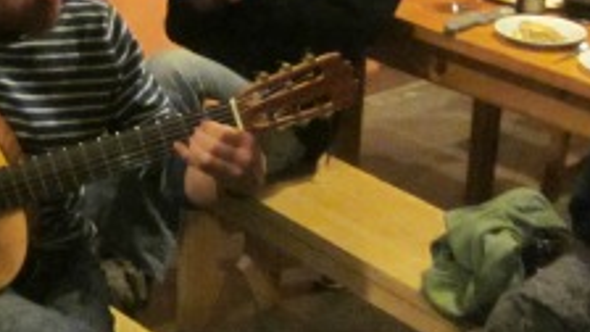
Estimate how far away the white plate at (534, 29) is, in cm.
257.2
